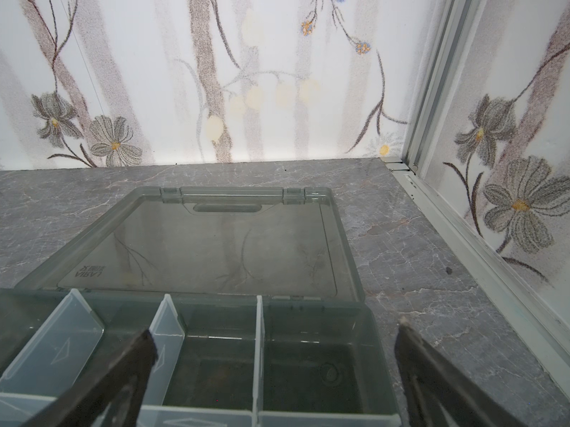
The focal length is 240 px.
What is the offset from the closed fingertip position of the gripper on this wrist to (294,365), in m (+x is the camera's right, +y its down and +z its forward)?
(0.008, 0.061, 0.095)

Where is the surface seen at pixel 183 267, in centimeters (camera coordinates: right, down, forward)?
(-11.4, 5.6, 26.4)

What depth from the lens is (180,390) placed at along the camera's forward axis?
0.581 ft

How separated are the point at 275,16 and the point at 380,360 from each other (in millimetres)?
405

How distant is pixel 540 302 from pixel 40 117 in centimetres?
76.2

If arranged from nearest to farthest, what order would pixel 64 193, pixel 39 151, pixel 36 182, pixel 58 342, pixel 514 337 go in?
pixel 58 342 → pixel 514 337 → pixel 64 193 → pixel 36 182 → pixel 39 151

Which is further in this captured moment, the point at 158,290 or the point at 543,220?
the point at 543,220

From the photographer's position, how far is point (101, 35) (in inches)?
13.62

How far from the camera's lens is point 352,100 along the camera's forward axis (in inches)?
16.05

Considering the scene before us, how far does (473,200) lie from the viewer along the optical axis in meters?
0.37

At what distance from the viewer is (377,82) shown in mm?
394

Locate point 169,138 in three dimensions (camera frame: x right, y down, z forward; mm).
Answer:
(-215, -130, 431)

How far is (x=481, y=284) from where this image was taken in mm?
257

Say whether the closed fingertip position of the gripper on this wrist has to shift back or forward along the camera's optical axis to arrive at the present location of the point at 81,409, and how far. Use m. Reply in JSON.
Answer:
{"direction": "back", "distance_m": 0.036}

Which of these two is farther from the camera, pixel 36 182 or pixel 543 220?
pixel 36 182

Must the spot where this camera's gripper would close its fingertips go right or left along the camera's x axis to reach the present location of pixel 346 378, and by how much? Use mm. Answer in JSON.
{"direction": "right", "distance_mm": 46}

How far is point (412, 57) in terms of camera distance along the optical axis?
1.240 ft

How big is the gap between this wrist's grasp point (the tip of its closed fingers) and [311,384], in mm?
111

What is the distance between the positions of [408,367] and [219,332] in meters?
0.16

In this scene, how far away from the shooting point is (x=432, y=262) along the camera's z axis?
0.28 m

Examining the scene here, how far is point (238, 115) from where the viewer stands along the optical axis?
16.26 inches

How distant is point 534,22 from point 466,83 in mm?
89

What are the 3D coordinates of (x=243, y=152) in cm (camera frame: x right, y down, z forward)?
(-7.9, -10.8, 44.6)

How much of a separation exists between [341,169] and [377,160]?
0.244 ft

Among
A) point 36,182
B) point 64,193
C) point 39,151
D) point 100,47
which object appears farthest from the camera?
point 39,151

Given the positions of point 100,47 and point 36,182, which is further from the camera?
point 36,182

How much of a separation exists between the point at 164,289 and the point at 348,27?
408 mm
